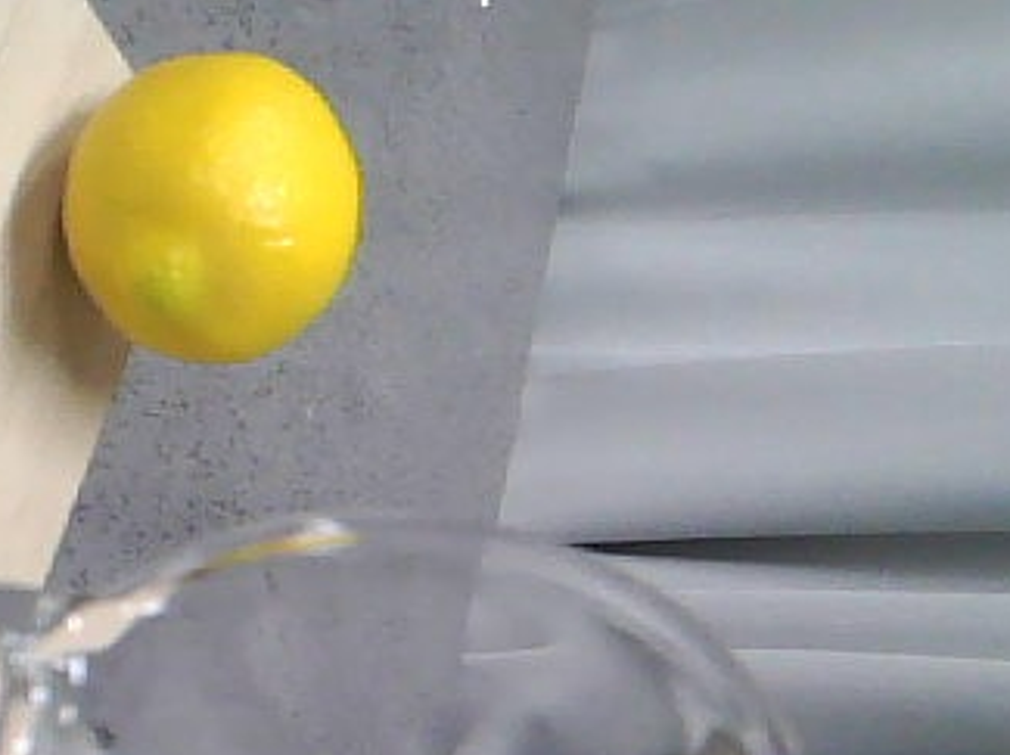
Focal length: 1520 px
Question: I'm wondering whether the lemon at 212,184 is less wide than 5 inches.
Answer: yes

